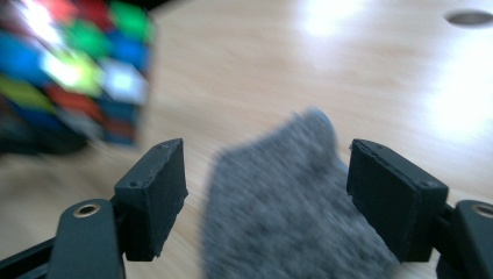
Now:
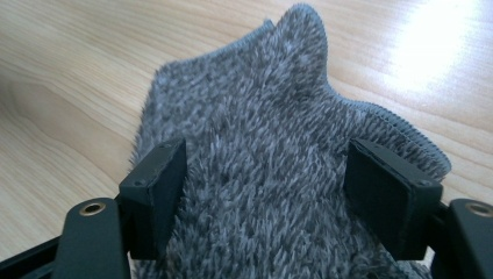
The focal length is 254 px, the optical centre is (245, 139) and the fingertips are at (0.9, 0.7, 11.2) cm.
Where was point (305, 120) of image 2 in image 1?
[323, 190]
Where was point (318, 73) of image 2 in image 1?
[330, 158]
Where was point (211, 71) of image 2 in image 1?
[255, 157]
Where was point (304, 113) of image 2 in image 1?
[322, 186]
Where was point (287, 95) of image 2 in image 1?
[308, 174]
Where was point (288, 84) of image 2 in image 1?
[308, 165]
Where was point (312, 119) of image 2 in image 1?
[328, 189]
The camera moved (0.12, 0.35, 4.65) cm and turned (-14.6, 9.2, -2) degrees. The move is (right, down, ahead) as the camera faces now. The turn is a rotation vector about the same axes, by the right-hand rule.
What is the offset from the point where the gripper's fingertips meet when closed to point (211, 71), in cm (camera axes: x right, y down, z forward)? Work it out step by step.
Match in image 1: (255, 157)
Lens distortion: small
With the camera's turn undone = (255, 157) rotated by (14.6, -9.2, 2) degrees = (214, 91)
Disparity in y = 91 − 71 = 20 px
Pixels from centre = 91 − 139 = -48 px
Depth = (focal length × move down − pixels from centre × move ahead) / disparity = (254 × 0.35 − (-48) × 4.65) / 20 = (88.9 − (-223.2)) / 20 = 312.1 / 20 = 15.6 cm
Right of the camera = (x − centre x) × depth / focal length = (211 − 245) × 15.6 / 254 = -2.1 cm
Down from the camera = (y − centre y) × depth / focal length = (71 − 139) × 15.6 / 254 = -4.2 cm
From the fingertips = (right, down, depth) − fingertips = (-2.1, -4.2, 15.6) − (0.9, 0.7, 11.2) = (-3.0, -4.9, 4.4) cm
Is that point where the fingertips would close? no
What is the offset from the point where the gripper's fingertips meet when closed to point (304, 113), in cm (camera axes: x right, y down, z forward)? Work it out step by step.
Match in image 1: (322, 186)
Lens distortion: too large to triangulate
Depth ≈ 11.8 cm
Right of the camera = (x − centre x) × depth / focal length = (304 − 245) × 11.8 / 254 = 2.7 cm
Down from the camera = (y − centre y) × depth / focal length = (113 − 139) × 11.8 / 254 = -1.2 cm
From the fingertips = (right, down, depth) − fingertips = (2.7, -1.2, 11.8) − (0.9, 0.7, 11.2) = (1.8, -1.9, 0.6) cm
Is that point where the fingertips would close? maybe
